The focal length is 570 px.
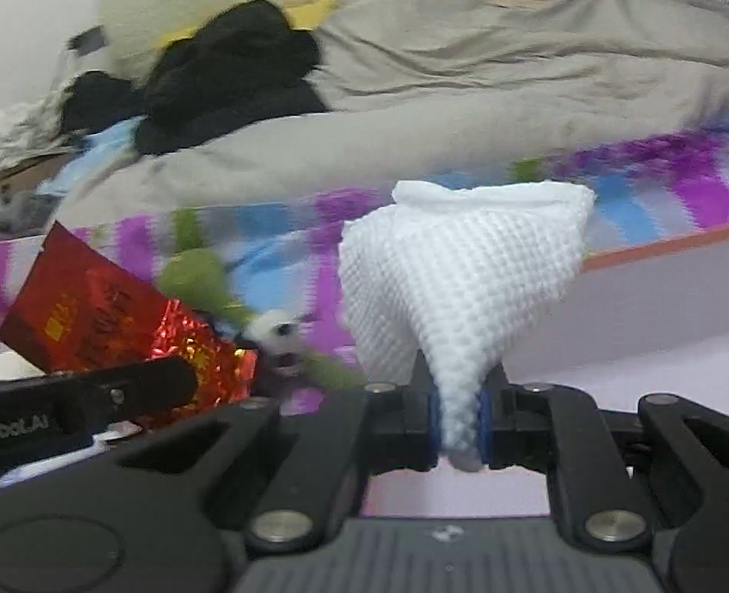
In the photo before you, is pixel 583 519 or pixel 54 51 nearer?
pixel 583 519

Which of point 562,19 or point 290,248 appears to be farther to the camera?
point 562,19

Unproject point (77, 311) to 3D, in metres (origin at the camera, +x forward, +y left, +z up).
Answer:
(0.189, 0.105, -0.008)

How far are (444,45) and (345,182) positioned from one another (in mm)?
438

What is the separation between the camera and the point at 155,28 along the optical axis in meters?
1.791

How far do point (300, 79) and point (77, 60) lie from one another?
4.646 feet

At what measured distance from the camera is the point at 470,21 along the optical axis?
1.025m

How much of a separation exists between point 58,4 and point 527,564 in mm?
2404

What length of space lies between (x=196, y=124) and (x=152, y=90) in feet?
0.568

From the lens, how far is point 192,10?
1.755 meters

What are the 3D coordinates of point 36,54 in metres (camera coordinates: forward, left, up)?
(1.886, 1.378, 0.911)

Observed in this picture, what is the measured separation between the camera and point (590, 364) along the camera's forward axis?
45.6 cm

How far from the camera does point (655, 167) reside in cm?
62.1

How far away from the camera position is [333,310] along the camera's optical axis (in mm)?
619

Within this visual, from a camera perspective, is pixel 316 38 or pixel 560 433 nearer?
pixel 560 433

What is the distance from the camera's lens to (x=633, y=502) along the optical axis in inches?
2.55

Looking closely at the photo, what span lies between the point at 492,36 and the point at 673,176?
485 mm

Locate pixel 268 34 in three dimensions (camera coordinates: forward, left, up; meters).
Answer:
(1.105, 0.218, 0.543)

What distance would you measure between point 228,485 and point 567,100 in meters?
0.788

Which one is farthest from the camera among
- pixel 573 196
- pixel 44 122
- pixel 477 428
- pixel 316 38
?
pixel 44 122

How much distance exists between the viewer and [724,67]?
2.367ft

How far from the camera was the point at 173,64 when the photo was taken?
3.855 ft

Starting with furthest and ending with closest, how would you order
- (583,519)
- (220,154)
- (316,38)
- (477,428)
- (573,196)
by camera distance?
(316,38)
(220,154)
(573,196)
(477,428)
(583,519)
